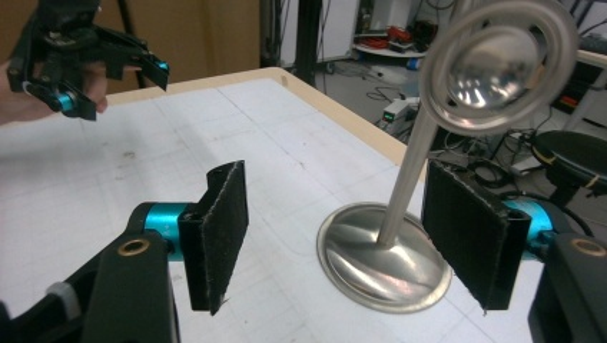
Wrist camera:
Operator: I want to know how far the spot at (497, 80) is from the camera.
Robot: 17.8 centimeters
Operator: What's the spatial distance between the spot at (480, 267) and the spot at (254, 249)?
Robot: 28.6 centimeters
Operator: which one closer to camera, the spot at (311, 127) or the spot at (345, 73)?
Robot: the spot at (311, 127)
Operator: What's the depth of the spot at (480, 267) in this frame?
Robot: 7.5 centimeters
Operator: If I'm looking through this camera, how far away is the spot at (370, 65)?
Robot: 280.6 centimeters
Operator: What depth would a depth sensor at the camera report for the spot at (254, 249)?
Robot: 33.8 centimeters
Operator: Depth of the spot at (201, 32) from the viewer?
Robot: 182.8 centimeters
